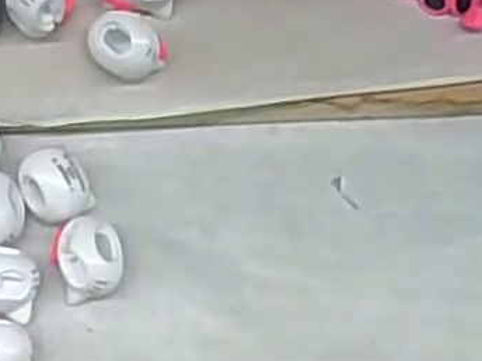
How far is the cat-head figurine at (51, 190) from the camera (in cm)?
31.1
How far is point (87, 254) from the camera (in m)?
0.288
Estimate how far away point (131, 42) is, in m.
0.308
